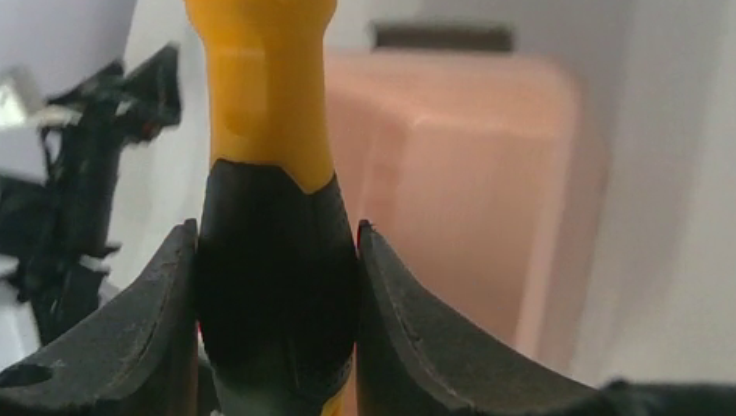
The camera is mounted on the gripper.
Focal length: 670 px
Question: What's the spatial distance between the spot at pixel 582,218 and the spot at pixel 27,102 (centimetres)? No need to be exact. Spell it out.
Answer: Forty-four centimetres.

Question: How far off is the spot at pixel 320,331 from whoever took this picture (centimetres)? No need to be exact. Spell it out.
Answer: Thirteen centimetres.

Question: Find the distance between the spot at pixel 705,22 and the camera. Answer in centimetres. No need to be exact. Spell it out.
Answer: Forty-six centimetres.

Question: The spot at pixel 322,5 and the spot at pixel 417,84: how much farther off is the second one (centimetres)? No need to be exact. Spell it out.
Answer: Thirty-eight centimetres.

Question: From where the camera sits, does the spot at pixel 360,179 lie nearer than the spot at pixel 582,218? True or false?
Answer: False.

